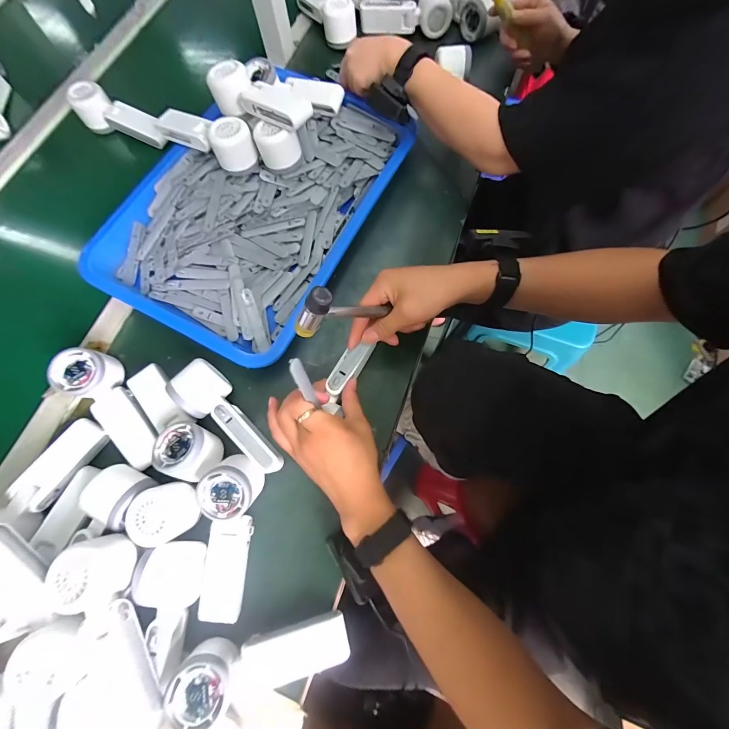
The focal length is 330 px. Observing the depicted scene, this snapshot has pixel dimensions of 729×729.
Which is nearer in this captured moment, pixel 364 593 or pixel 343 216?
pixel 364 593

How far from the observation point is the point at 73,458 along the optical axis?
0.392m

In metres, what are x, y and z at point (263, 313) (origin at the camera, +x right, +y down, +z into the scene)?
(-0.140, -0.071, 0.455)

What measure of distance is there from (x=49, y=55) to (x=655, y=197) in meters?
1.313

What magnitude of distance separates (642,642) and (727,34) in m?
0.480

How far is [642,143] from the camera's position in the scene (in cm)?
37.2

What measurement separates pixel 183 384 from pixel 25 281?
1.648 feet

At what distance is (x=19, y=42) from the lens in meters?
0.708

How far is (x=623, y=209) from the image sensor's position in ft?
1.472

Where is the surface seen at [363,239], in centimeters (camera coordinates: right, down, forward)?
(-0.1, -18.9, 49.7)

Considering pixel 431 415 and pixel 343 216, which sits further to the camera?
pixel 343 216

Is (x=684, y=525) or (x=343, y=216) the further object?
(x=343, y=216)

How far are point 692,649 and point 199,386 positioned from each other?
465mm

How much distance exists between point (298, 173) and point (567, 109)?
35.6 centimetres

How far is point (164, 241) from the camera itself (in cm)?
48.6

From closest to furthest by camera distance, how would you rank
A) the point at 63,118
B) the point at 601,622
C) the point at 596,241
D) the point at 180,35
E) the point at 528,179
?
the point at 601,622 < the point at 528,179 < the point at 596,241 < the point at 63,118 < the point at 180,35

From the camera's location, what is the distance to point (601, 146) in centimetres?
38.8

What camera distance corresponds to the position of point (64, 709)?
11.38 inches

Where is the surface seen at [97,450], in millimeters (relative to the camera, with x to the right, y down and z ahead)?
(-331, 107, 406)

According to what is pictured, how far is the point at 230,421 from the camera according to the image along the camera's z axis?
1.236 feet

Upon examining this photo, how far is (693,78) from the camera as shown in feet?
0.999

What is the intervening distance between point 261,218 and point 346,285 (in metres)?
0.168

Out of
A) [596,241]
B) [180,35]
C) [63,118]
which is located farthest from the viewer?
[180,35]
